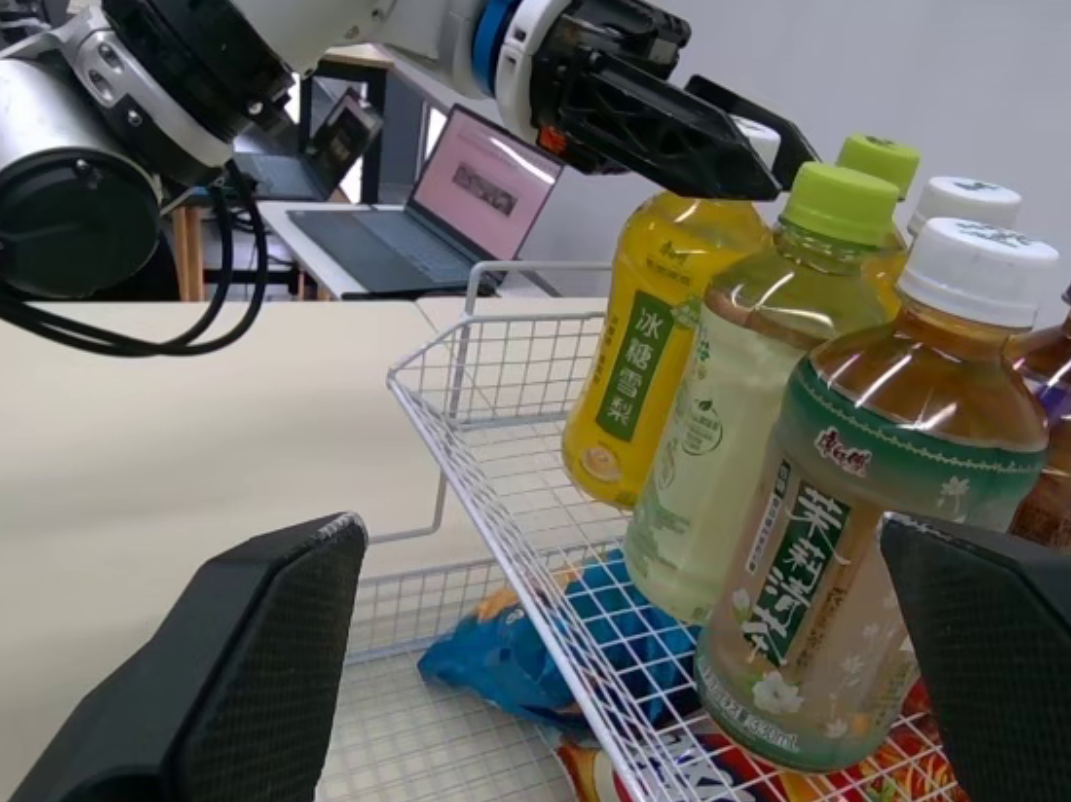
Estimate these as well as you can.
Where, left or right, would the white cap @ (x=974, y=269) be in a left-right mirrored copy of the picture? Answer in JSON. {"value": "left"}
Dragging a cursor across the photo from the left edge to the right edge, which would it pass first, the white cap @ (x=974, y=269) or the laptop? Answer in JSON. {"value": "the laptop"}
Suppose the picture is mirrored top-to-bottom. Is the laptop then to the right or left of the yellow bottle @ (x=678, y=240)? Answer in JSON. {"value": "left"}
